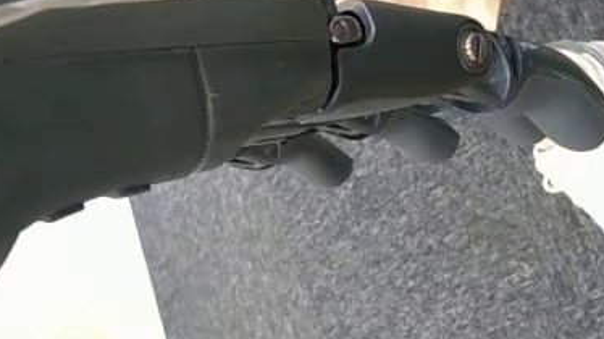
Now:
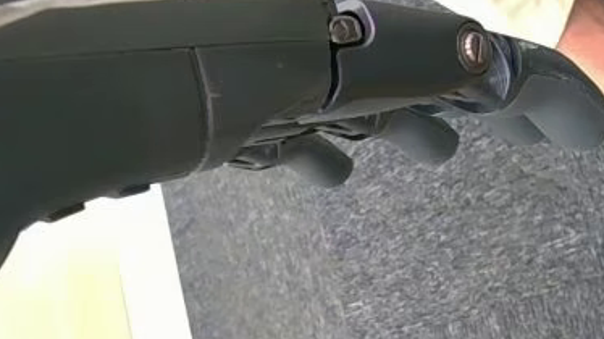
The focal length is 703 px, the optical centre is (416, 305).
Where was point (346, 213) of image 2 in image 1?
[320, 270]
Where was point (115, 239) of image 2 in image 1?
[105, 319]
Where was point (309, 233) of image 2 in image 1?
[287, 291]
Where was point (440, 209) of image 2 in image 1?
[405, 256]
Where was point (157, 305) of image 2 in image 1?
out of view
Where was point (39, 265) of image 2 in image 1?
out of view
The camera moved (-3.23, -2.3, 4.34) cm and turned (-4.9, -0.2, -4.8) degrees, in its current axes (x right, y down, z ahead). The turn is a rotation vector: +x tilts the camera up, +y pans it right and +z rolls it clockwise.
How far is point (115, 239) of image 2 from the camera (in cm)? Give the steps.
Same point in image 1: (105, 319)
Lens distortion: small
Corrected for the turn = (105, 319) rotated by (4.9, 0.2, 4.8) degrees = (109, 233)
Shift in x = 109 − 115 = -6 px, too small to triangulate
Depth ≈ 141.6 cm
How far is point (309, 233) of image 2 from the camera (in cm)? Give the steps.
Same point in image 1: (287, 291)
Lens distortion: small
Corrected for the turn = (287, 291) rotated by (4.9, 0.2, 4.8) degrees = (293, 220)
Shift in x = 293 − 309 = -16 px
Pixels from centre = 293 − 416 = -123 px
Depth = (focal length × move right − pixels from centre × move ahead) / shift = (703 × (-3.23) − (-123) × 4.34) / (-16) = (-2270.69 − (-533.82)) / (-16) = -1736.87 / (-16) = 108.6 cm
